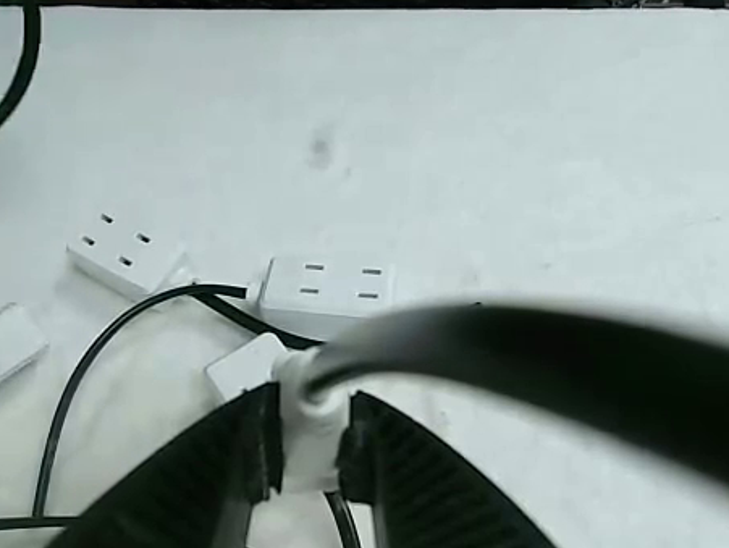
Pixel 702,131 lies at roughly 33.7 centimeters from the camera.
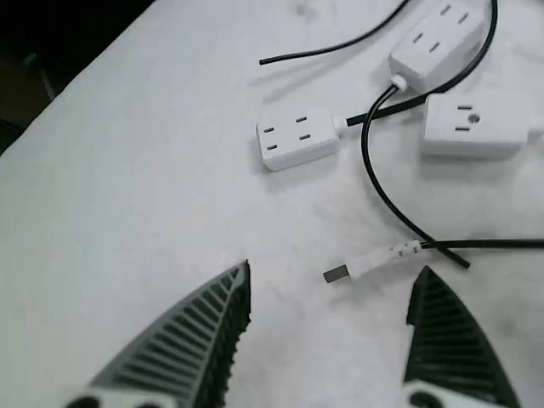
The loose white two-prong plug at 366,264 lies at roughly 19.5 centimeters from the camera.
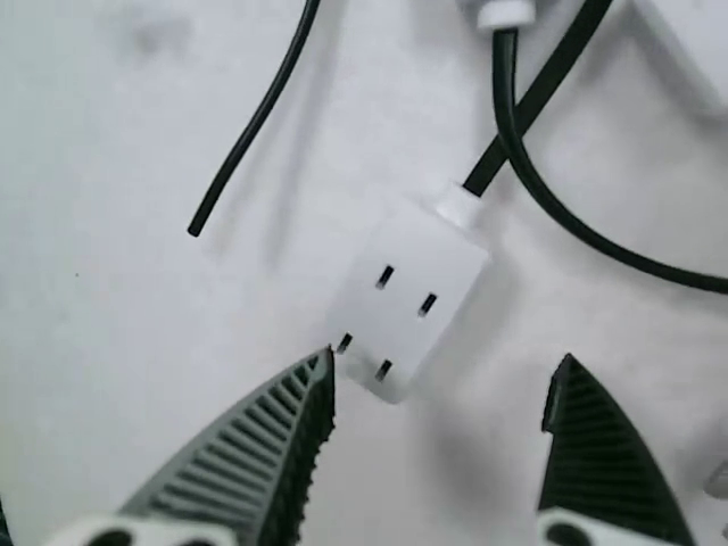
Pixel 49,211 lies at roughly 17.3 centimeters from the camera.
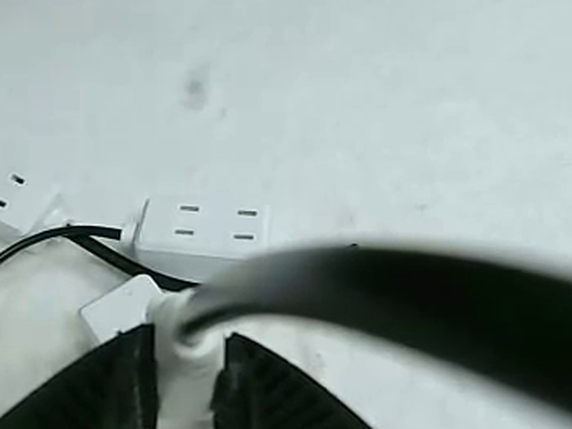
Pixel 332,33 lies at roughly 37.2 centimeters from the camera.
